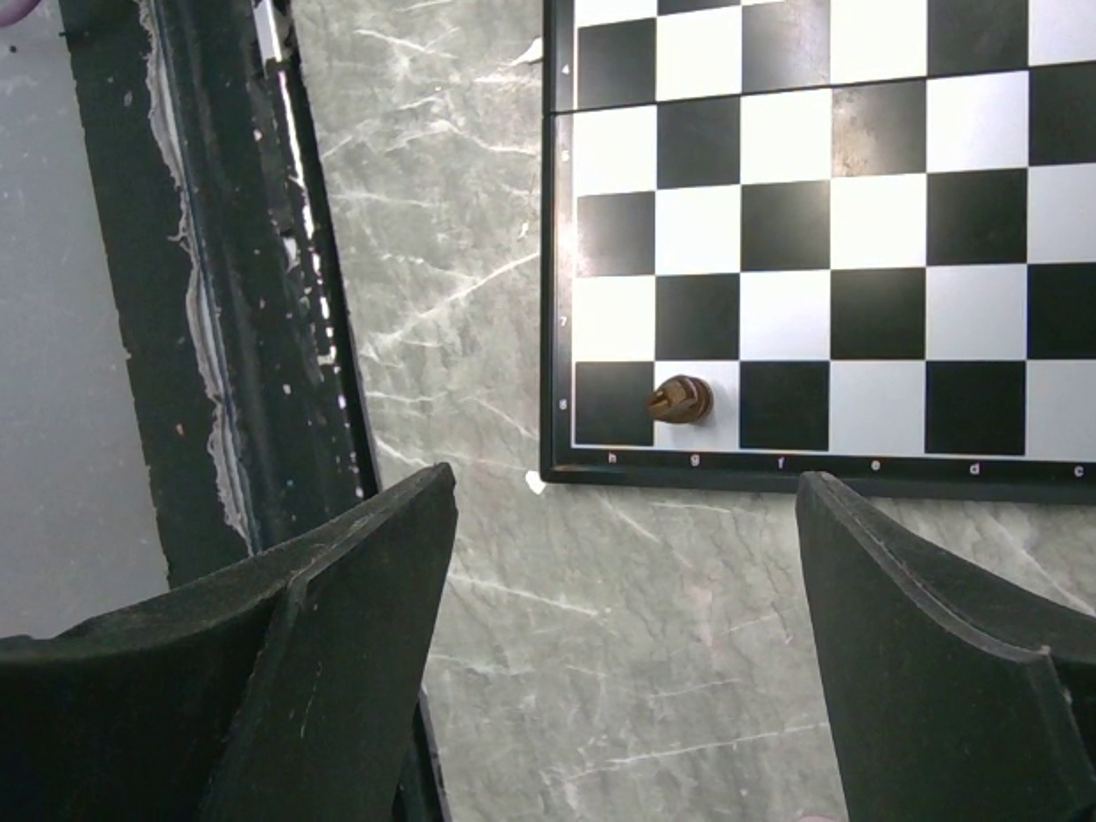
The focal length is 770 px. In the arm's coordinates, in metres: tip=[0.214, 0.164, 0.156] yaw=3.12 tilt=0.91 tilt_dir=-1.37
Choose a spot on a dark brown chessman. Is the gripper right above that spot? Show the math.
Dark brown chessman: at (682, 401)
Spot straight below the gripper: (737, 448)
Offset right in the picture ≈ -0.012 m
Offset up in the picture ≈ 0.017 m
Picture right, in the arm's axes = (cos(yaw), sin(yaw)) = (cos(3.12), sin(3.12)) = (-1.000, 0.022)
Picture up, in the arm's axes = (-sin(yaw), cos(yaw)) = (-0.022, -1.000)
Move = offset right × picture right + offset up × picture up = -0.012 × (-1.000, 0.022) + 0.017 × (-0.022, -1.000) = (0.012, -0.017) m
New position = tip + move = (0.214, 0.164) + (0.012, -0.017) = (0.226, 0.147) m
Distance to move = √(0.012² + (-0.017)²) = 0.021 m
Lined up (within 0.02 m)? 0.021 ≥ 0.02, so no
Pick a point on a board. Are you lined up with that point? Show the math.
Board: at (958, 206)
Spot straight below the gripper: (737, 448)
Offset right in the picture ≈ 0.074 m
Offset up in the picture ≈ 0.082 m
Picture right, in the arm's axes = (cos(yaw), sin(yaw)) = (cos(3.12), sin(3.12)) = (-1.000, 0.022)
Picture up, in the arm's axes = (-sin(yaw), cos(yaw)) = (-0.022, -1.000)
Move = offset right × picture right + offset up × picture up = 0.074 × (-1.000, 0.022) + 0.082 × (-0.022, -1.000) = (-0.076, -0.080) m
New position = tip + move = (0.214, 0.164) + (-0.076, -0.080) = (0.138, 0.084) m
Distance to move = √((-0.076)² + (-0.080)²) = 0.110 m
Lined up (within 0.02 m)? 0.110 ≥ 0.02, so no
